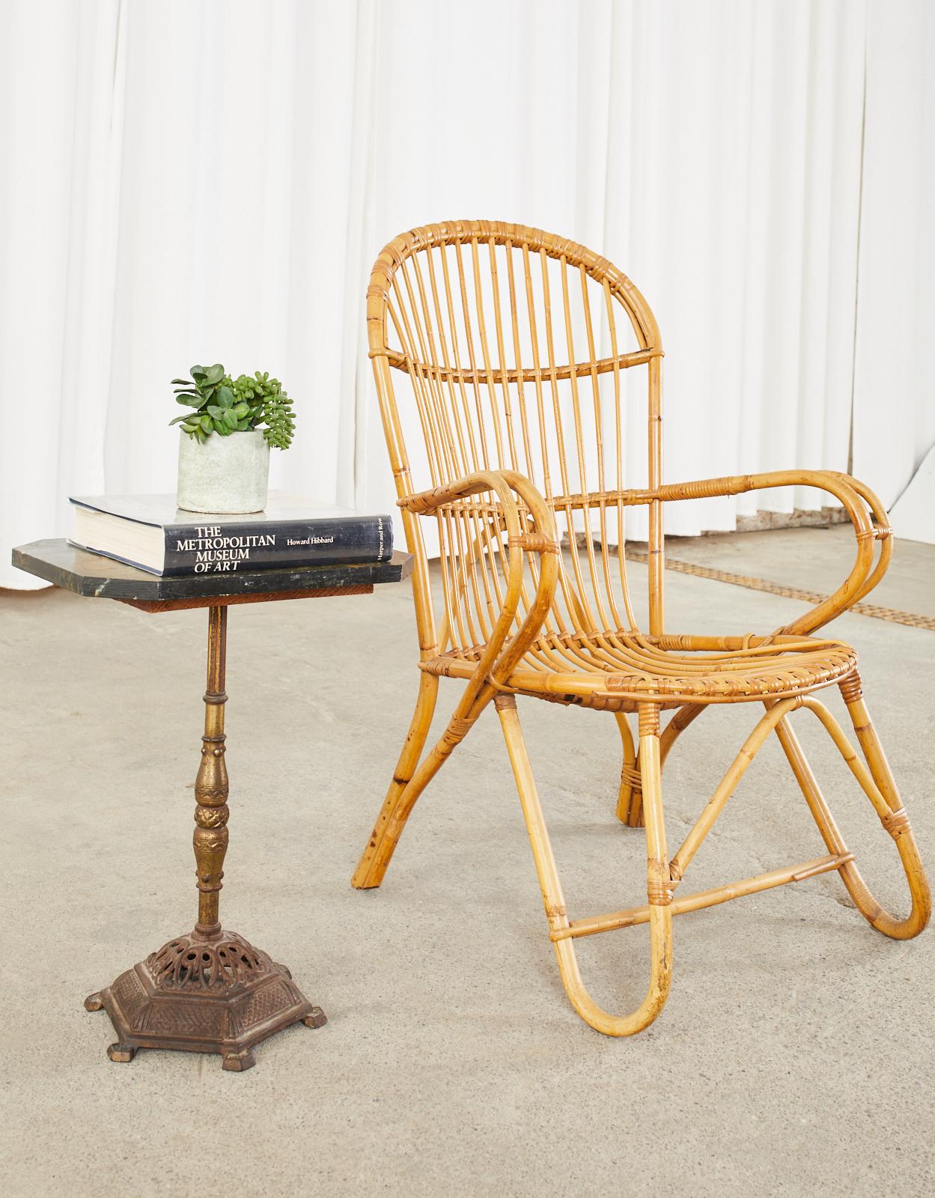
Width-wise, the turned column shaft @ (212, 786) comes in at 3 cm.
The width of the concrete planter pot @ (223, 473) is 10 cm.
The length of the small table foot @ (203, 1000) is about 25 cm.
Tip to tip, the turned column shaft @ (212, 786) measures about 35 cm.
